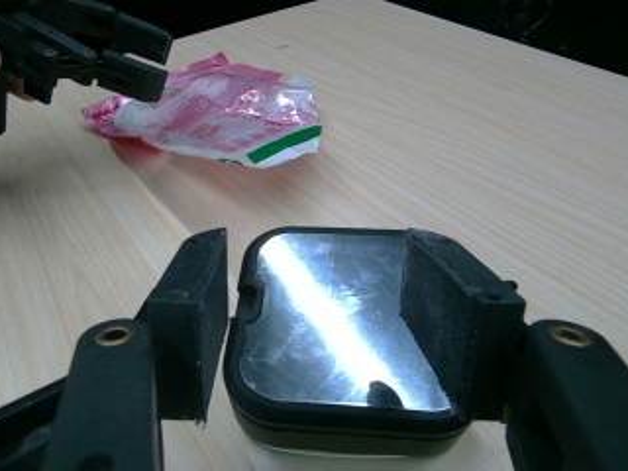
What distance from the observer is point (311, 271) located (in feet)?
0.52

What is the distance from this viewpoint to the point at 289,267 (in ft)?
0.52

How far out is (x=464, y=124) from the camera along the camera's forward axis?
1.255ft

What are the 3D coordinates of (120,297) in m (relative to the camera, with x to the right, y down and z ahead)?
(-0.113, 0.036, 0.241)

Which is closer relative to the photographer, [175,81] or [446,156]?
[446,156]

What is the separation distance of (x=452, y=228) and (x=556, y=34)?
1.87 metres

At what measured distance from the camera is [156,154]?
344 millimetres

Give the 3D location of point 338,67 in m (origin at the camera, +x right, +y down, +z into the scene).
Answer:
(0.026, -0.181, 0.463)

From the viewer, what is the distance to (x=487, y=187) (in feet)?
1.05

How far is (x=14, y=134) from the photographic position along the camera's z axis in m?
0.36

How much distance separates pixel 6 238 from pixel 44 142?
121mm

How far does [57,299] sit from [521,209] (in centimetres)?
30.4

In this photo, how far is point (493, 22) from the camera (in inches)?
58.73

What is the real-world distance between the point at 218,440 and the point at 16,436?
0.473ft

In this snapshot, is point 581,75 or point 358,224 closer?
point 358,224

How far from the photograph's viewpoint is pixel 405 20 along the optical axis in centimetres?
56.7

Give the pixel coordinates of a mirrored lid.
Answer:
(336, 324)

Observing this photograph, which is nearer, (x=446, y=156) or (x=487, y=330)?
(x=487, y=330)
